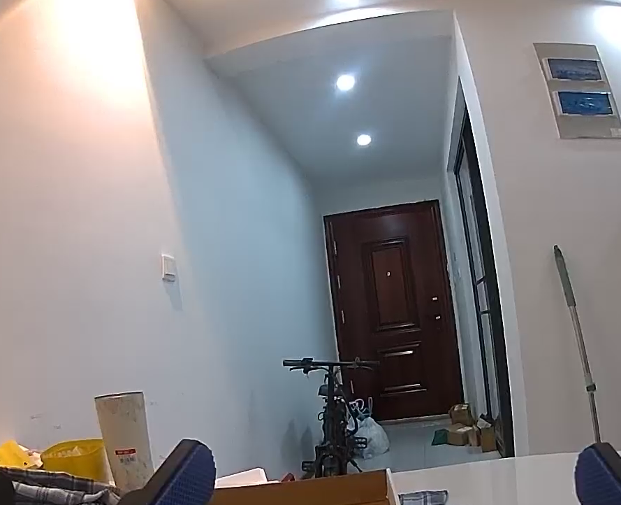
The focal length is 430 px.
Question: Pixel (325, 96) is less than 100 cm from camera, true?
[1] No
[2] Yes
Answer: [1] No

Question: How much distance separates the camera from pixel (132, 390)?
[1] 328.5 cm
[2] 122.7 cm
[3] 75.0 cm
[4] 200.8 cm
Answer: [2] 122.7 cm

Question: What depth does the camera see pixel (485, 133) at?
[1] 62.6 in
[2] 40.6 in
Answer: [1] 62.6 in

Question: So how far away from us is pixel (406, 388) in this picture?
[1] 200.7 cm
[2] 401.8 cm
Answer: [2] 401.8 cm

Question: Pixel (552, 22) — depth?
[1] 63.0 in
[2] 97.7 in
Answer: [1] 63.0 in

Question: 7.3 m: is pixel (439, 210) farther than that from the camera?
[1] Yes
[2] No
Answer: [2] No

